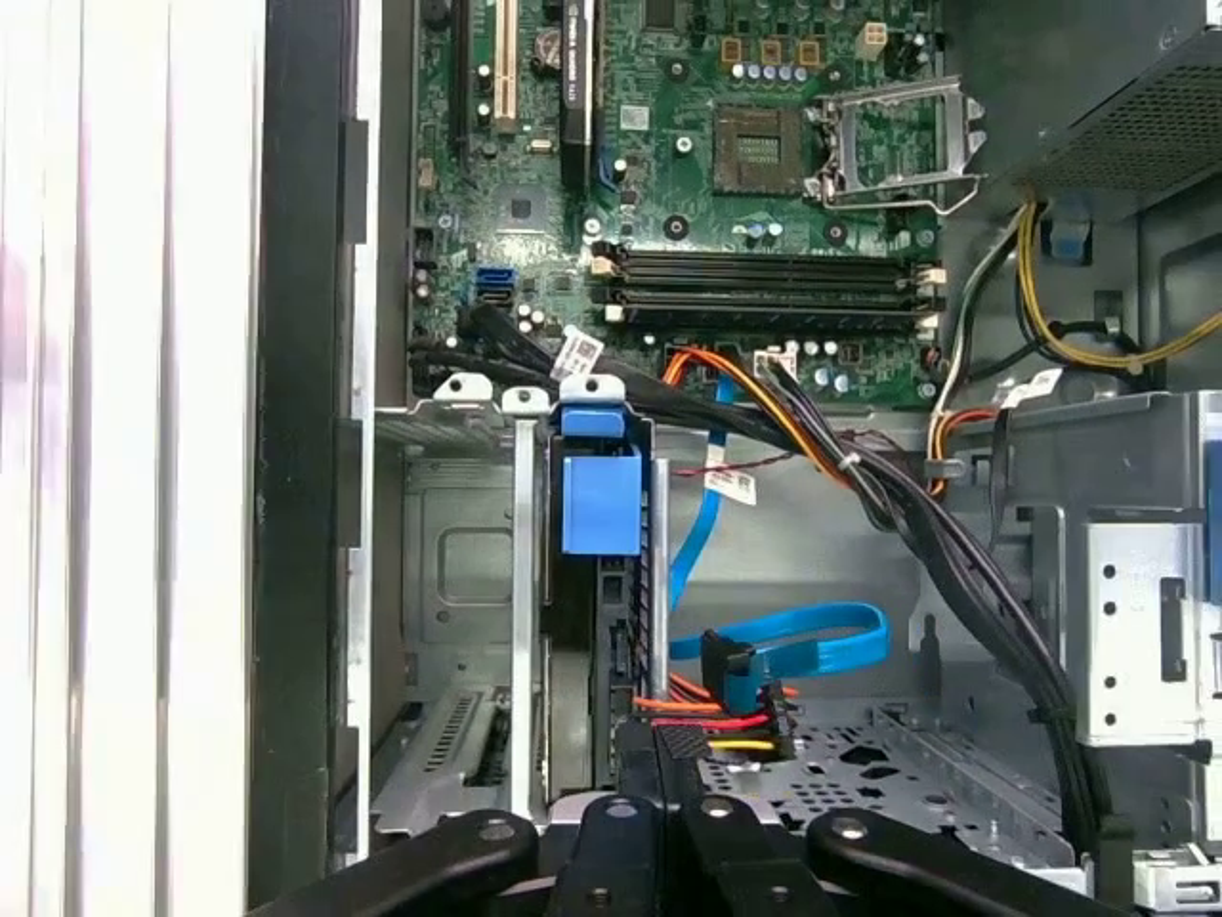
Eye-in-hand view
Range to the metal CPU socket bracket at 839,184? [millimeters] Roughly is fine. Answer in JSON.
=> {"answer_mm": 350}
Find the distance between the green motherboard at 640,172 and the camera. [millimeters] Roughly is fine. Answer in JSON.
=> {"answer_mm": 349}
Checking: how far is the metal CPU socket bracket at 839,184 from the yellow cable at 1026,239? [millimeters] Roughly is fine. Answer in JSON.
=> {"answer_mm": 87}
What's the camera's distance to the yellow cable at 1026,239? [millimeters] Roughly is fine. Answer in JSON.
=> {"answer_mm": 338}
